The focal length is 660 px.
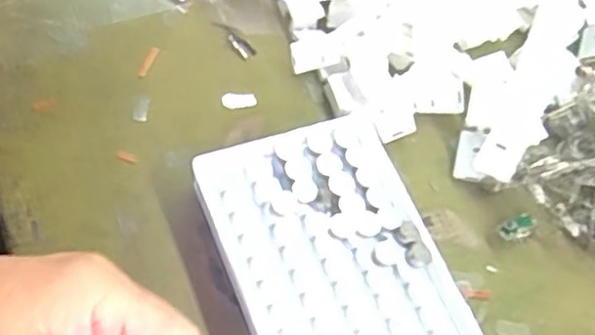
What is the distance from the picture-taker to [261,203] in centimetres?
31.1

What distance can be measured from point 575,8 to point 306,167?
22.9 cm

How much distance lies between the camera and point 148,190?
1.070 feet

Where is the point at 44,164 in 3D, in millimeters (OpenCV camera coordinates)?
(-127, -2, 319)

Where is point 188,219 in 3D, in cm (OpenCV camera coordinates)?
(-5.4, 2.6, 32.0)

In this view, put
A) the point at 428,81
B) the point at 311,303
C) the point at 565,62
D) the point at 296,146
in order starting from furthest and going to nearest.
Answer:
the point at 565,62
the point at 428,81
the point at 296,146
the point at 311,303

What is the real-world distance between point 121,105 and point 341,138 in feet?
0.39

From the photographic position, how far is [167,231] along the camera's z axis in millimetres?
318

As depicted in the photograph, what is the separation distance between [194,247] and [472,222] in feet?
0.50

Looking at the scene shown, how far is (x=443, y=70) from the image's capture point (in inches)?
15.21

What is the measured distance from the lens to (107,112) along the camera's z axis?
13.39 inches

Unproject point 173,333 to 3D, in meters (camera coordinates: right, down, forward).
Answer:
(-0.044, 0.059, 0.229)

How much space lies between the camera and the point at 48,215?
31.0cm

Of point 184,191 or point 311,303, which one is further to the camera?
point 184,191

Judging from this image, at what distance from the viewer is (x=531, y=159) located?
377 mm

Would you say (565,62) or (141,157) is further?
(565,62)

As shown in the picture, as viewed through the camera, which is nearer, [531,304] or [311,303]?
[311,303]

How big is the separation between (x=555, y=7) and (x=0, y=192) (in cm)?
34.9

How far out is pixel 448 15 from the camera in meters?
0.41

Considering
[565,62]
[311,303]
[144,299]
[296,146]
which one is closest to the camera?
[144,299]

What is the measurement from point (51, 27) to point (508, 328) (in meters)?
0.29

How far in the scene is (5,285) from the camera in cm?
21.6
